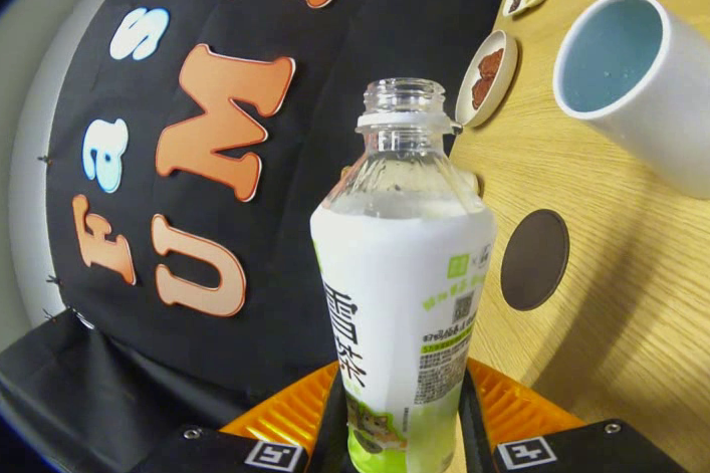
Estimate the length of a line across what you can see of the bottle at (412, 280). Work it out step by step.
Physical size ~ 4.9 cm
Opposite edges: (327, 295), (488, 267)
Size in the image = sqrt((488 - 327)**2 + (295 - 267)**2) = 163 px
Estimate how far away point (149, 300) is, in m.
0.731
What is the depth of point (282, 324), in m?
0.768
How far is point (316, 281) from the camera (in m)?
0.738
